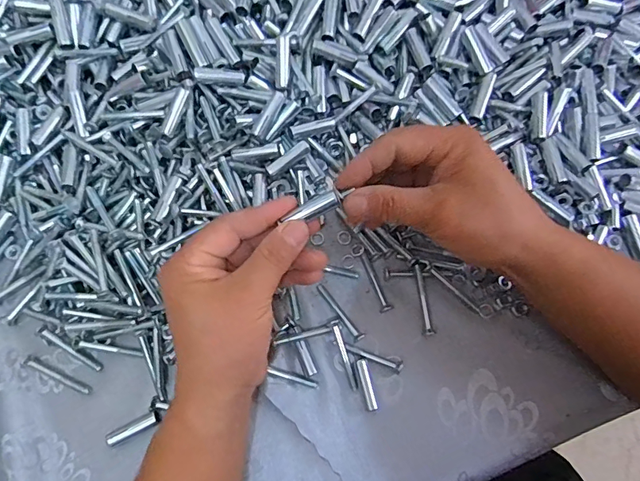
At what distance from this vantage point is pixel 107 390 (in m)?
0.341

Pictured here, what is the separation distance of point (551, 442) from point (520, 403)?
35mm

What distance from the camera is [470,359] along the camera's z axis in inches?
13.53

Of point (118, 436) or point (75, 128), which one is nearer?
point (118, 436)

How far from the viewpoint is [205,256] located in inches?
10.71

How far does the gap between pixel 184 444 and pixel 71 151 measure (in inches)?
10.14

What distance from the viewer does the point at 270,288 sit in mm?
269

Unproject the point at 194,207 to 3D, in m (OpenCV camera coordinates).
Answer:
(-0.101, -0.025, 0.368)

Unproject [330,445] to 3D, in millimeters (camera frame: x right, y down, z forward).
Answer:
(8, 155, 324)

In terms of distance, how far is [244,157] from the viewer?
1.220 ft

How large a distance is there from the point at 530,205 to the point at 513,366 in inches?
5.42

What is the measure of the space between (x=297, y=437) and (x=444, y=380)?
12.1 cm

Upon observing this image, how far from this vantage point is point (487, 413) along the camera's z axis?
0.333 metres

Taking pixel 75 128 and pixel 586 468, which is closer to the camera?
pixel 75 128

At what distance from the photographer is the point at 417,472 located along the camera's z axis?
1.047ft

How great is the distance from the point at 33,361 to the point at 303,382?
21.1 centimetres

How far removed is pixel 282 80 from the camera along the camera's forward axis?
1.244ft

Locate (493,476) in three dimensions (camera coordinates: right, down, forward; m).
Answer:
(0.131, 0.179, 0.322)

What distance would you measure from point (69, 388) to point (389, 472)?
252mm

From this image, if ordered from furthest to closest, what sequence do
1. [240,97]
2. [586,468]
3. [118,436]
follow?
[586,468] → [240,97] → [118,436]

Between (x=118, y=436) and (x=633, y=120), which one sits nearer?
(x=118, y=436)

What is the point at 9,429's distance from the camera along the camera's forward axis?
0.328m

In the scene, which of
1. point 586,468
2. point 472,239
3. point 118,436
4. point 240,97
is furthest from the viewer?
point 586,468
